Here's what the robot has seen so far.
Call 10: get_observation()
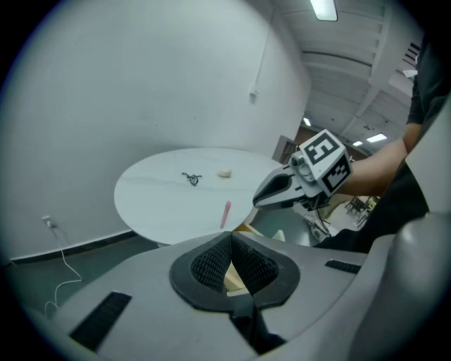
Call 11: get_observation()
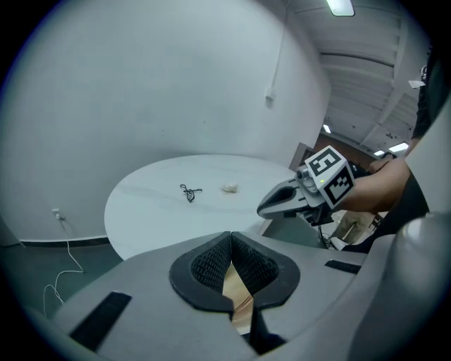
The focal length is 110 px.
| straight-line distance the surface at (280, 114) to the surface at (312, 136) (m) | 1.28 |
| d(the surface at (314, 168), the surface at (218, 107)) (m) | 0.69 |
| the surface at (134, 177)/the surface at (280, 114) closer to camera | surface at (134, 177) |
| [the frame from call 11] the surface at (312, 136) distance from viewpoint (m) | 1.61 |
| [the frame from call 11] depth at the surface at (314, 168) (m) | 0.16 |
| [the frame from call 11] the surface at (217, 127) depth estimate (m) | 0.70 |
